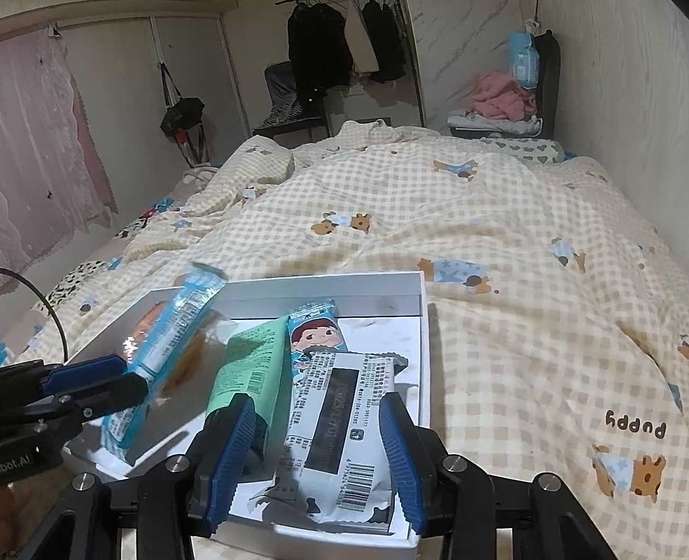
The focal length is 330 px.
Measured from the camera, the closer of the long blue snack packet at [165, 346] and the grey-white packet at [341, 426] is the grey-white packet.
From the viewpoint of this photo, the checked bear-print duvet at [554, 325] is 205 millimetres away.
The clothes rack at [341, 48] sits 1872 millimetres from the camera.
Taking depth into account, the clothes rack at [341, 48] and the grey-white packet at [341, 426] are 2419 millimetres apart.
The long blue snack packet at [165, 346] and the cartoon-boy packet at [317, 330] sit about 99 millimetres from each other.
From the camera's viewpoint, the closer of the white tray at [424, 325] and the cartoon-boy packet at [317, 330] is the white tray.
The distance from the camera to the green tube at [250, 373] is 166 millimetres.
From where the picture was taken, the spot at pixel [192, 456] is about 73 millimetres away.
